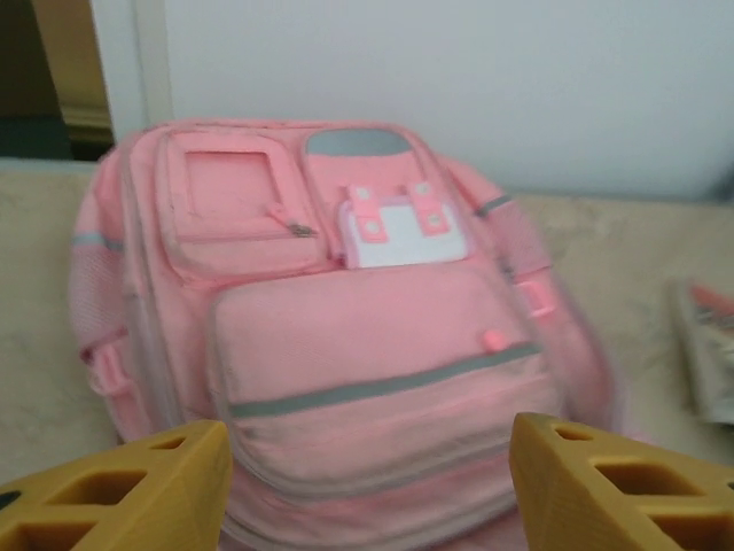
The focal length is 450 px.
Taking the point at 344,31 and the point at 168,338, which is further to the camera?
the point at 344,31

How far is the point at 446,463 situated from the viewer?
242mm

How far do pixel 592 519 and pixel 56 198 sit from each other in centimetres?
47.3

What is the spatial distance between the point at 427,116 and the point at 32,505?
565 millimetres

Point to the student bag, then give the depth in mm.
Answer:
(367, 333), 285 mm

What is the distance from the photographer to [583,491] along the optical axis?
6.4 cm

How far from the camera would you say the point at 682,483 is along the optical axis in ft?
0.211

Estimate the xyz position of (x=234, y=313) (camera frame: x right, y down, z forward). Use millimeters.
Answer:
(-78, 25, 274)

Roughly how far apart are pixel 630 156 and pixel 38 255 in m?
0.780

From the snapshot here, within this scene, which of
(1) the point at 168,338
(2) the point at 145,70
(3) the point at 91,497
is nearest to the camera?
(3) the point at 91,497

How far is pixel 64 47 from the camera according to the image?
42.5 centimetres

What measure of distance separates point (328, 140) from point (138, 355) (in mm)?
256

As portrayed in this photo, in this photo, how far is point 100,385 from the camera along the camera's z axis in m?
0.289

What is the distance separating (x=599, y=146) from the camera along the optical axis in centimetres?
66.6

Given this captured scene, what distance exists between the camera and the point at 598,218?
59.7 centimetres

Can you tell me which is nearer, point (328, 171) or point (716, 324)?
point (328, 171)

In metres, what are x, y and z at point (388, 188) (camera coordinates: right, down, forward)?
(0.024, -0.076, 0.408)

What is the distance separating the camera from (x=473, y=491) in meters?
0.238
